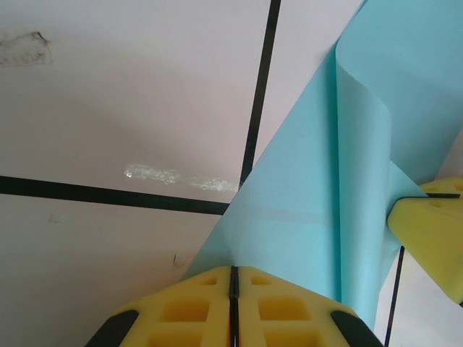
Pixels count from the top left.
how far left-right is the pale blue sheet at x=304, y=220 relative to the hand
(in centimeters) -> Right: 2.7 cm.
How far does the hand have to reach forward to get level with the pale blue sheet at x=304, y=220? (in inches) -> Around 0.8 in.
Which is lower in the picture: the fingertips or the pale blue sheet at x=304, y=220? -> The fingertips.
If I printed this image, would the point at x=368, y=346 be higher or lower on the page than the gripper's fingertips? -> Lower.
